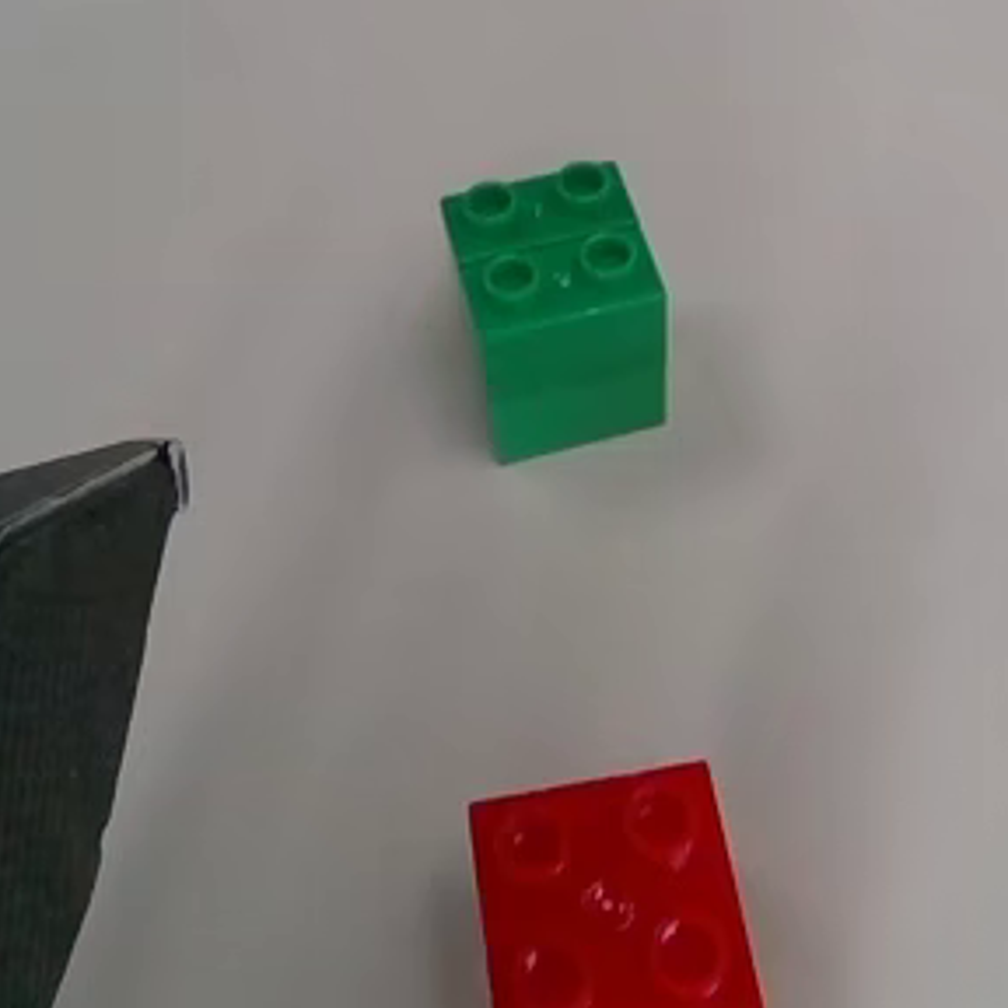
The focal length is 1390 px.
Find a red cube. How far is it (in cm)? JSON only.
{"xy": [624, 988], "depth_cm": 15.4}
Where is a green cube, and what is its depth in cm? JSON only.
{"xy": [554, 264], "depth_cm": 21.4}
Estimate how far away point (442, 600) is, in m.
0.22
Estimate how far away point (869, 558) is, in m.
0.22
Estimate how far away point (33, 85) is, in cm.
30.9
